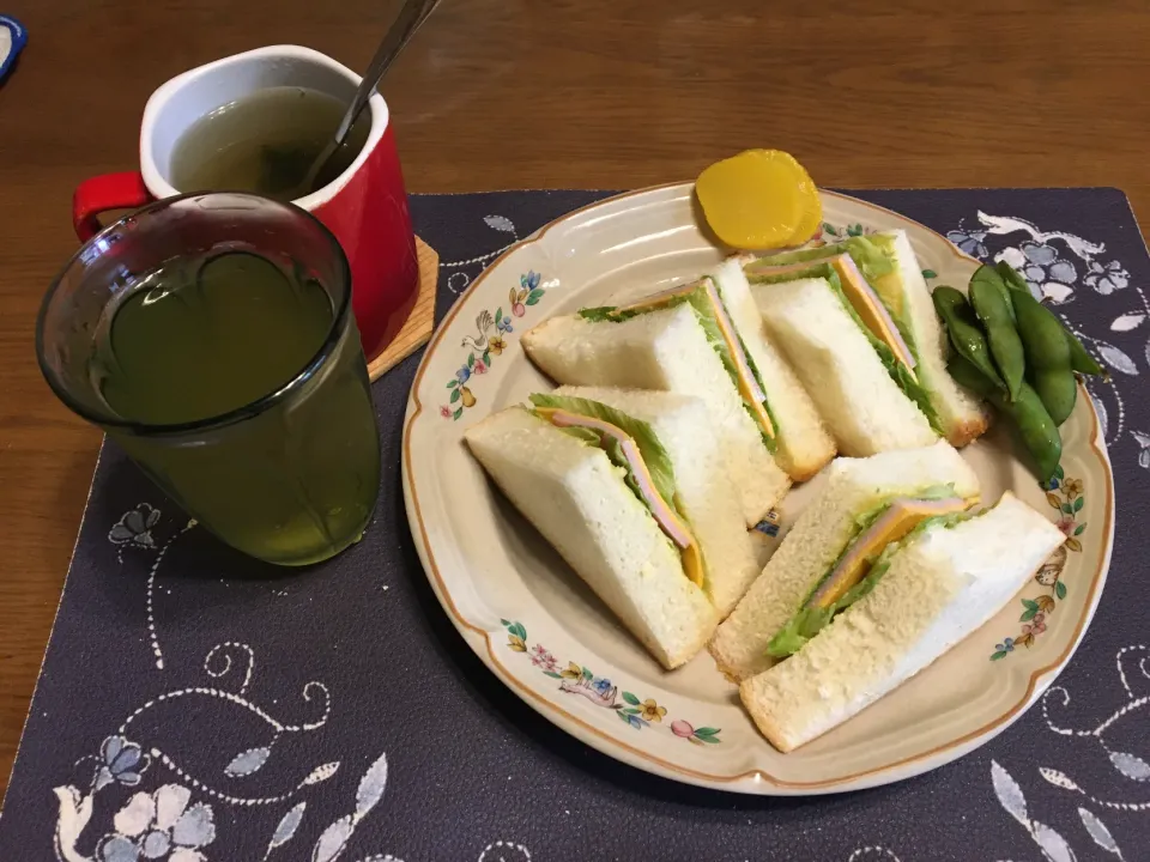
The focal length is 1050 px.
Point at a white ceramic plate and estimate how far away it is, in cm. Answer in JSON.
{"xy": [594, 644], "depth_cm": 37.0}
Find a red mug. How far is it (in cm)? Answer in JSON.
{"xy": [336, 204], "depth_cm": 36.1}
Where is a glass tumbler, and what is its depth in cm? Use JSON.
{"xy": [223, 369], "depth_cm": 34.0}
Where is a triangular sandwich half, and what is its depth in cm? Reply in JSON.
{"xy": [605, 517], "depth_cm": 36.7}
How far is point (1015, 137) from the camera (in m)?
0.527
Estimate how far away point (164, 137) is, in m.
0.372
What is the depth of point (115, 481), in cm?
40.9
